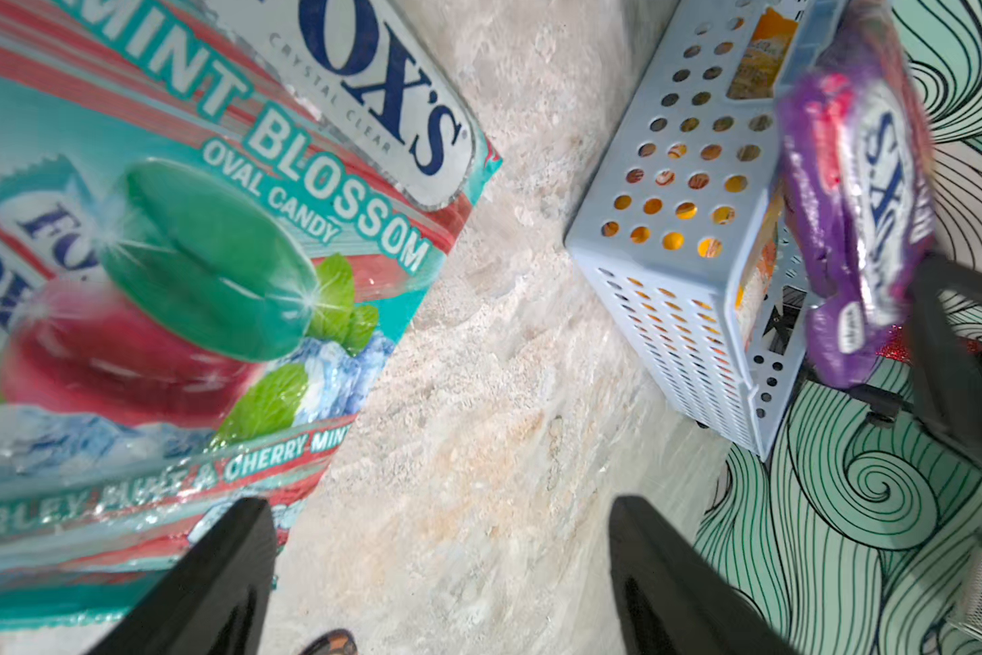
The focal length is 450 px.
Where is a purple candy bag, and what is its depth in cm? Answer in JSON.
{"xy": [851, 114], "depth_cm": 16.9}
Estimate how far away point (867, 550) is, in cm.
68.7
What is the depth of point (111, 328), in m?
0.09
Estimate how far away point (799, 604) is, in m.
0.70
